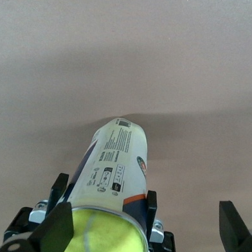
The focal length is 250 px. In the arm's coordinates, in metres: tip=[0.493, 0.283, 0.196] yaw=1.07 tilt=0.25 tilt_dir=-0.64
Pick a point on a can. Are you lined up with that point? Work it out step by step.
Can: pixel (113, 160)
Where the gripper would land: (158, 109)
Offset right in the image ≈ -0.034 m
Offset up in the image ≈ -0.002 m
Image right, in the arm's axes = (cos(yaw), sin(yaw)) = (cos(1.07), sin(1.07)) = (0.480, 0.877)
Image up, in the arm's axes = (-sin(yaw), cos(yaw)) = (-0.877, 0.480)
Move = offset right · image right + offset up · image up = -0.034 · (0.480, 0.877) + (-0.002) · (-0.877, 0.480) = (-0.015, -0.031) m
Target = tip + move = (0.493, 0.283) + (-0.015, -0.031) = (0.478, 0.252) m
Length of the move = √((-0.015)² + (-0.031)²) = 0.034 m
Lined up (within 0.02 m)? 0.034 ≥ 0.02, so no
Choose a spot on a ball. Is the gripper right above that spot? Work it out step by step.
Ball: pixel (100, 243)
Where the gripper would land: (158, 109)
Offset right in the image ≈ -0.028 m
Offset up in the image ≈ -0.017 m
Image right, in the arm's axes = (cos(yaw), sin(yaw)) = (cos(1.07), sin(1.07)) = (0.480, 0.877)
Image up, in the arm's axes = (-sin(yaw), cos(yaw)) = (-0.877, 0.480)
Move = offset right · image right + offset up · image up = -0.028 · (0.480, 0.877) + (-0.017) · (-0.877, 0.480) = (0.001, -0.033) m
Target = tip + move = (0.493, 0.283) + (0.001, -0.033) = (0.494, 0.250) m
Length of the move = √(0.001² + (-0.033)²) = 0.033 m
Lined up (within 0.02 m)? 0.033 ≥ 0.02, so no
